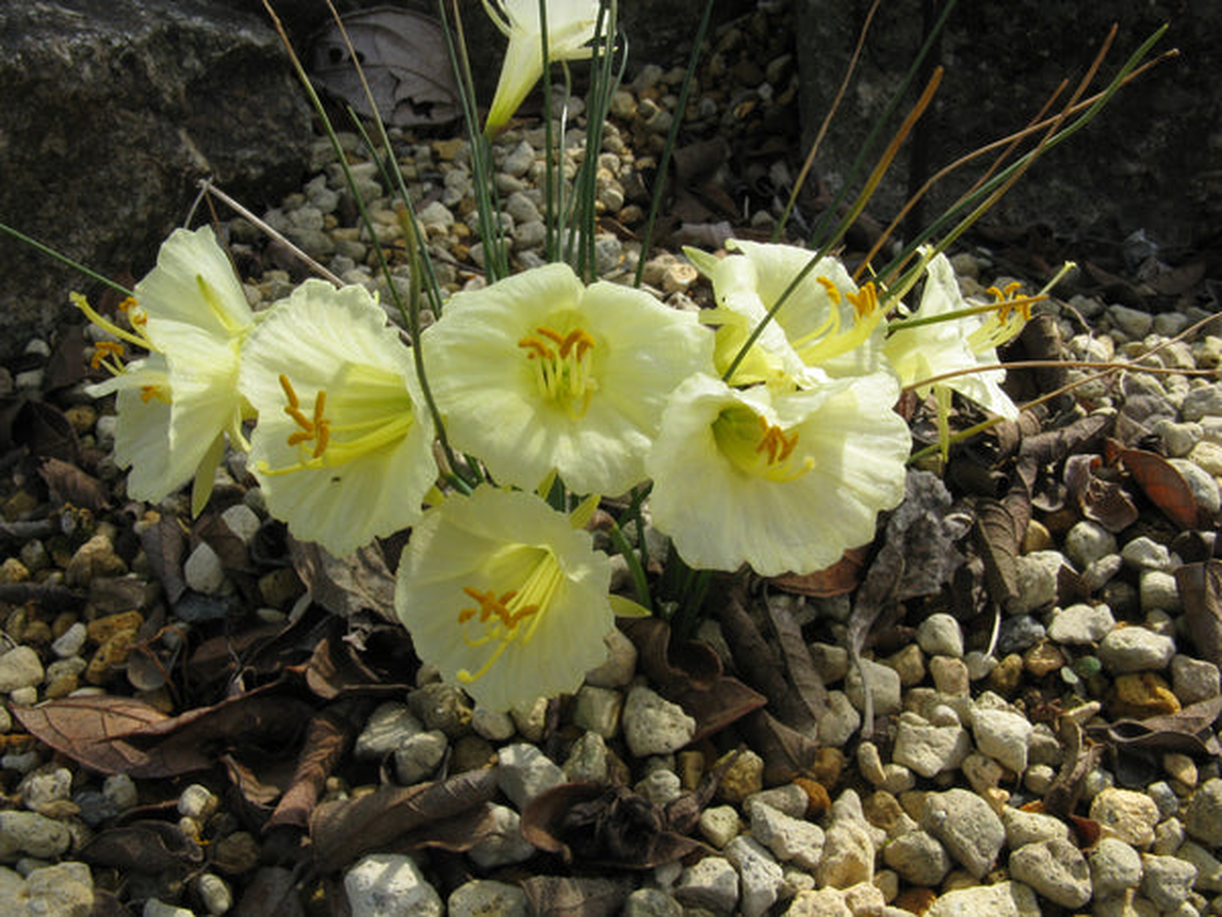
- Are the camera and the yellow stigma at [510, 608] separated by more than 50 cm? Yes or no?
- No.
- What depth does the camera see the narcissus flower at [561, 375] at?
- About 18.8 cm.
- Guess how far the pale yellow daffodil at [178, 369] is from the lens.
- About 18.7 cm.
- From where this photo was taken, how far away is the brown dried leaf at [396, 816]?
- About 21.9 cm.
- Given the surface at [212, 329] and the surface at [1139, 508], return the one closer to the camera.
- The surface at [212, 329].
